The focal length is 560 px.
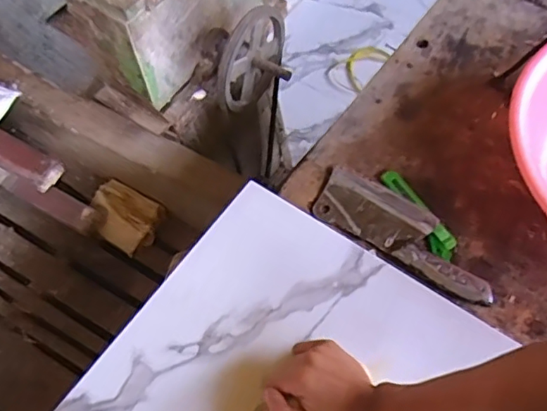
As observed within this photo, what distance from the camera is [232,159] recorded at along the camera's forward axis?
48.37 inches

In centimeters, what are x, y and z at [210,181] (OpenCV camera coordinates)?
(-11.1, -4.2, 98.6)

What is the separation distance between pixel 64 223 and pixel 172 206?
0.215 m

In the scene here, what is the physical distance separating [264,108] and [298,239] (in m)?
0.668

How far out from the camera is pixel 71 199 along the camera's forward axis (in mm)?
1131

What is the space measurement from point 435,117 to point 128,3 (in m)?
0.487

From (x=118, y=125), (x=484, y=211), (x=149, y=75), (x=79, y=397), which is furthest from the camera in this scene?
(x=118, y=125)

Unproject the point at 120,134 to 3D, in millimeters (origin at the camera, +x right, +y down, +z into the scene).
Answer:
(-288, -135, 1068)

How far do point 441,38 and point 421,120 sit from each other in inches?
7.23

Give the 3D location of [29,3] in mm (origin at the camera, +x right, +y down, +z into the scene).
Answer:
(-685, -568, 1593)

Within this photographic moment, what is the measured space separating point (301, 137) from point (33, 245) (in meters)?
0.941

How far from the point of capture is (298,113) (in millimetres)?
1860

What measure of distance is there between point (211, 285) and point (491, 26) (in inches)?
24.35

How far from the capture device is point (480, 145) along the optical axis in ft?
2.532

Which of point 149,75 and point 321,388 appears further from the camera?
point 149,75

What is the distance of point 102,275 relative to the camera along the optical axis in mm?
1107

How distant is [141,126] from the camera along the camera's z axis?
1.038 meters

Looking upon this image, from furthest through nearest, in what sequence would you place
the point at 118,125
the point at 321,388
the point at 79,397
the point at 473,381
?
1. the point at 118,125
2. the point at 79,397
3. the point at 321,388
4. the point at 473,381

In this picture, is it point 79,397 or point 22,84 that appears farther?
point 22,84

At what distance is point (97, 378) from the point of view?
63.1 centimetres

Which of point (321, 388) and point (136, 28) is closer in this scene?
point (321, 388)

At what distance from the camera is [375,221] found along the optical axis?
71.3 centimetres

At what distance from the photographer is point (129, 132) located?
3.496 feet
